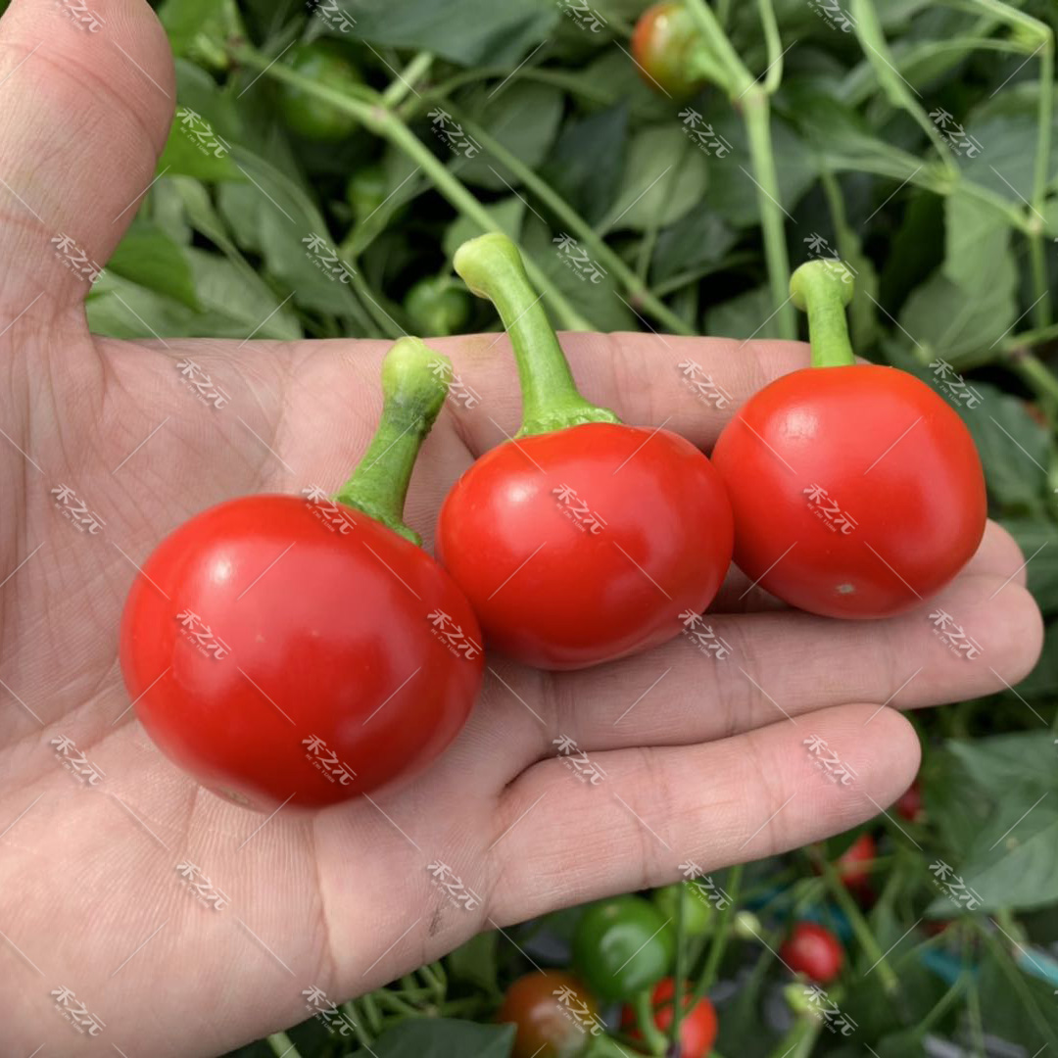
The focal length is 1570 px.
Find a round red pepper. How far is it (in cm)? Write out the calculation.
Location: (308, 631)
Opposite edges: (210, 786), (445, 360)
Size in pixels = sqrt((445 - 210)**2 + (786 - 360)**2) = 487 px
Physical size ~ 6.1 cm
Distance = focal length * physical size / size in pixels = 1570 * 6.1 / 487 = 19.7 cm
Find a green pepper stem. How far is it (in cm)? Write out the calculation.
Location: (398, 433)
Opposite edges: (374, 517), (423, 344)
Size in pixels = sqrt((423 - 374)**2 + (517 - 344)**2) = 180 px
Physical size ~ 2.5 cm
Distance = focal length * physical size / size in pixels = 1570 * 2.5 / 180 = 21.8 cm
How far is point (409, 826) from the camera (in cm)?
21.8
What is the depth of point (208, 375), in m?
0.236
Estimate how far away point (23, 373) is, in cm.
21.7
